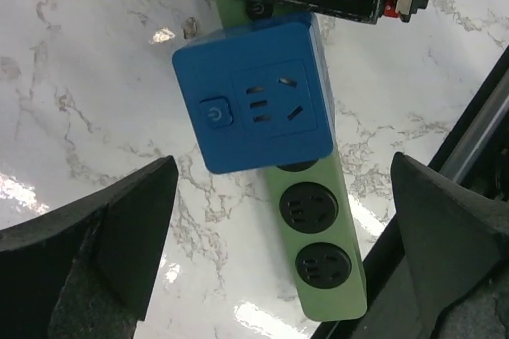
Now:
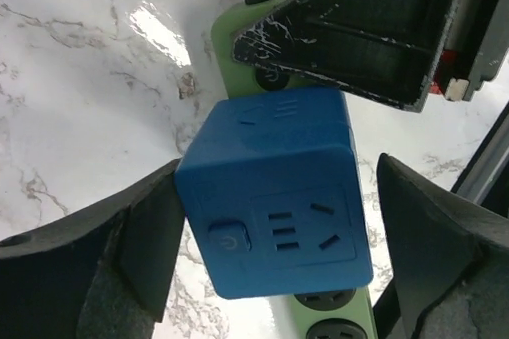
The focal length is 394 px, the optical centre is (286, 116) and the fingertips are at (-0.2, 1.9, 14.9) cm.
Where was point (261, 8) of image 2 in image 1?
out of view
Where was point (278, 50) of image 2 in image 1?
out of view
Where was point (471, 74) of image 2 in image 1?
out of view
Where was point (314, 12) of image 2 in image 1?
out of view
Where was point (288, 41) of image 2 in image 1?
out of view
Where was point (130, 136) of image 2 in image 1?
[142, 66]
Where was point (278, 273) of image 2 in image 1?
[256, 144]
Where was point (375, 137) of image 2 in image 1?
[359, 92]
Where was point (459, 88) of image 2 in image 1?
[406, 2]
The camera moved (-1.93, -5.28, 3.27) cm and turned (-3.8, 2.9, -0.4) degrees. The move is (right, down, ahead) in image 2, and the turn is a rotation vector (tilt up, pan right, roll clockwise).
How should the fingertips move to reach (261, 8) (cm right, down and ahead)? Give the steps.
In image 1: out of view, so can't triangulate
Depth ≈ 16.5 cm
Right of the camera = (x − centre x) × depth / focal length = (261 − 286) × 16.5 / 394 = -1.0 cm
Down from the camera = (y − centre y) × depth / focal length = (8 − 116) × 16.5 / 394 = -4.5 cm
Offset = (right, down, depth) − fingertips = (-1.0, -4.5, 16.5) − (-0.2, 1.9, 14.9) = (-0.8, -6.4, 1.6) cm
Would the fingertips close on that exact spot? no
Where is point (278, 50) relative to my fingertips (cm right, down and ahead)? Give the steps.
In image 1: out of view, so can't triangulate
Depth ≈ 16.0 cm
Right of the camera = (x − centre x) × depth / focal length = (278 − 286) × 16.0 / 394 = -0.3 cm
Down from the camera = (y − centre y) × depth / focal length = (50 − 116) × 16.0 / 394 = -2.7 cm
Offset = (right, down, depth) − fingertips = (-0.3, -2.7, 16.0) − (-0.2, 1.9, 14.9) = (-0.1, -4.6, 1.1) cm
Would the fingertips close on that exact spot? no
